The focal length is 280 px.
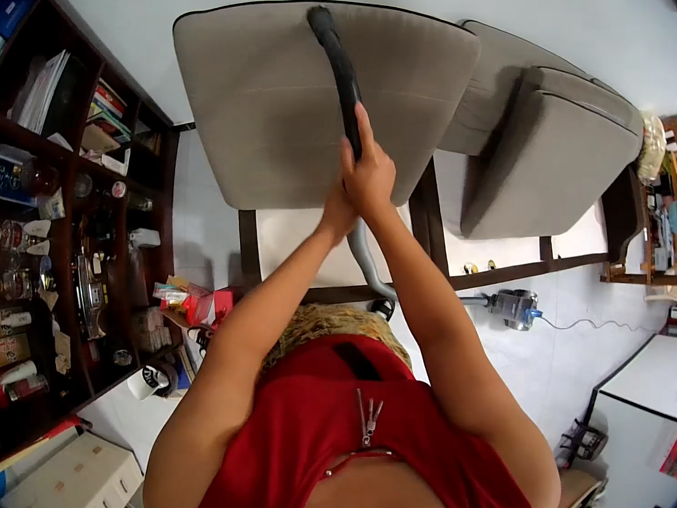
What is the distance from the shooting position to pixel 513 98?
738mm

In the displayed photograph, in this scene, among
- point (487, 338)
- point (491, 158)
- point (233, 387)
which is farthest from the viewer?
point (487, 338)

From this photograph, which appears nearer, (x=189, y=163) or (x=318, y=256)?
(x=318, y=256)

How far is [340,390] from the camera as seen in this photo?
0.321 m

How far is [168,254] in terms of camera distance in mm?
1273

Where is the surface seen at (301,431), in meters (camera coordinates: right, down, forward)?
(-0.036, 0.181, 0.240)

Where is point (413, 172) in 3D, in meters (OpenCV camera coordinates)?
(0.259, -0.281, 0.910)

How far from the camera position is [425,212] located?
1.184 m

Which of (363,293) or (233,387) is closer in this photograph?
(233,387)

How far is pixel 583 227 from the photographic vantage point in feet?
4.148

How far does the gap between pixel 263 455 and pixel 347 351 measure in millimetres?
241

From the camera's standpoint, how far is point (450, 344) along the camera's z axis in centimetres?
31.7

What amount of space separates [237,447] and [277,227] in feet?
3.410

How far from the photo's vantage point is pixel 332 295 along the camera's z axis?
4.727 ft

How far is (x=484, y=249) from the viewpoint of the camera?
1204 millimetres

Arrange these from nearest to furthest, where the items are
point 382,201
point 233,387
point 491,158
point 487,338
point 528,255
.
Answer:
point 233,387 < point 382,201 < point 491,158 < point 528,255 < point 487,338

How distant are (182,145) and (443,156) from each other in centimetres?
138.6

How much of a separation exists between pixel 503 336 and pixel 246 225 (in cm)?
164.1

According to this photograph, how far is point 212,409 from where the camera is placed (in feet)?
0.779

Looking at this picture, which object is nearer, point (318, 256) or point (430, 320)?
point (430, 320)

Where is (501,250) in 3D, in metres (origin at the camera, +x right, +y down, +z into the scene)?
(0.816, -0.009, 1.225)

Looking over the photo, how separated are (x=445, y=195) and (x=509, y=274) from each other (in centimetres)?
56.1

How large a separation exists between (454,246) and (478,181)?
0.315 metres
